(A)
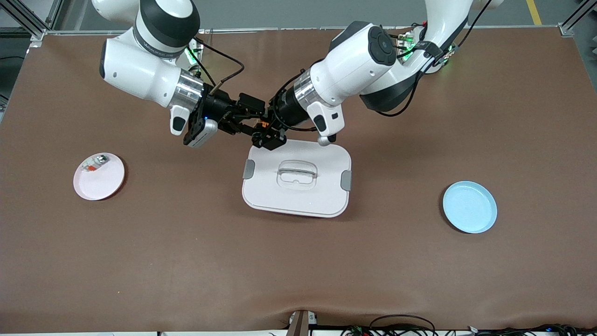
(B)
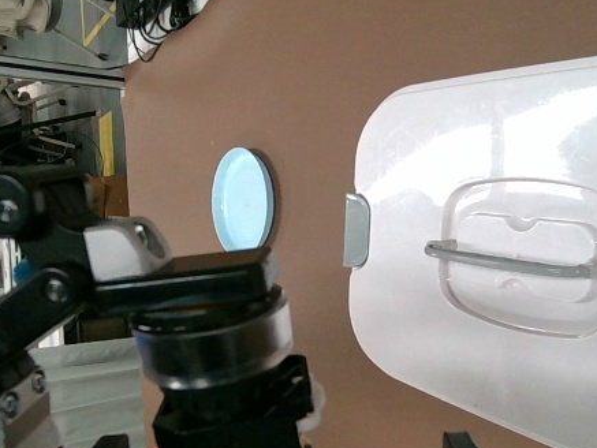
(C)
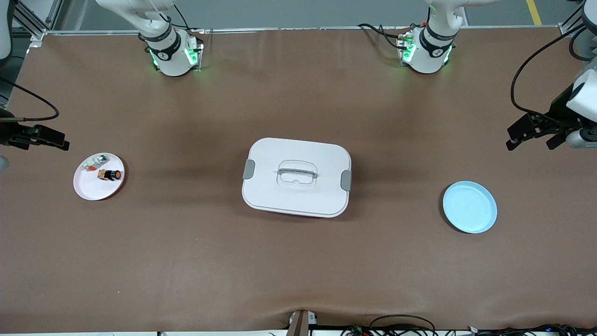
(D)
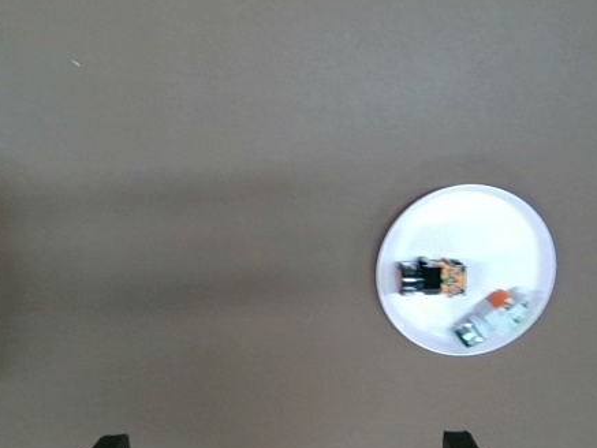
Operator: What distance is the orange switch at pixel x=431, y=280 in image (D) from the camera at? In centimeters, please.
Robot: 53.0
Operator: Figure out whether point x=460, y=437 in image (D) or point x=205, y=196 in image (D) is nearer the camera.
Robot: point x=460, y=437 in image (D)
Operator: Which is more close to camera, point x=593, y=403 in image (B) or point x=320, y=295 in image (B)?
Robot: point x=593, y=403 in image (B)
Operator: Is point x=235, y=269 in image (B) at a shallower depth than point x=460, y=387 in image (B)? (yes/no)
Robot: Yes
